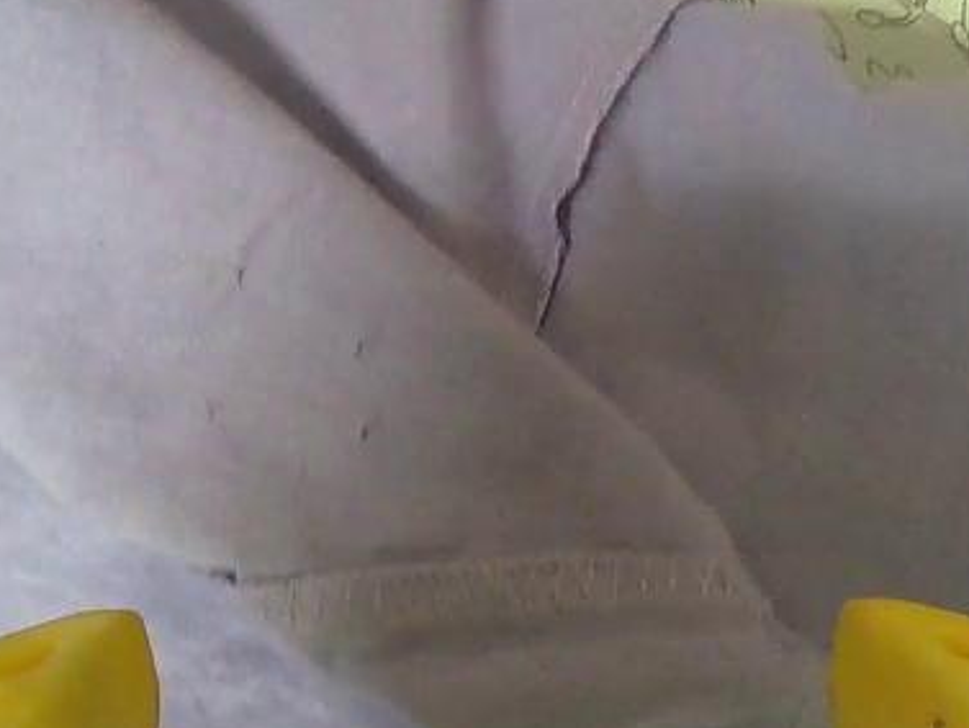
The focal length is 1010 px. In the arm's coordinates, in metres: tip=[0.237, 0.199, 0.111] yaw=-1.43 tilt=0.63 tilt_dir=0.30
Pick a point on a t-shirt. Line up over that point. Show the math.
T-shirt: pixel (294, 168)
Where the gripper would land: (529, 588)
Offset right in the picture ≈ -0.032 m
Offset up in the picture ≈ 0.060 m
Picture right, in the arm's axes = (cos(yaw), sin(yaw)) = (cos(-1.43), sin(-1.43)) = (0.140, -0.990)
Picture up, in the arm's axes = (-sin(yaw), cos(yaw)) = (0.990, 0.140)
Move = offset right · picture right + offset up · picture up = -0.032 · (0.140, -0.990) + 0.060 · (0.990, 0.140) = (0.055, 0.040) m
Target = tip + move = (0.237, 0.199) + (0.055, 0.040) = (0.292, 0.239) m
Distance to move = √(0.055² + 0.040²) = 0.068 m
Already lined up (within 0.02 m)? 0.068 ≥ 0.02, so no
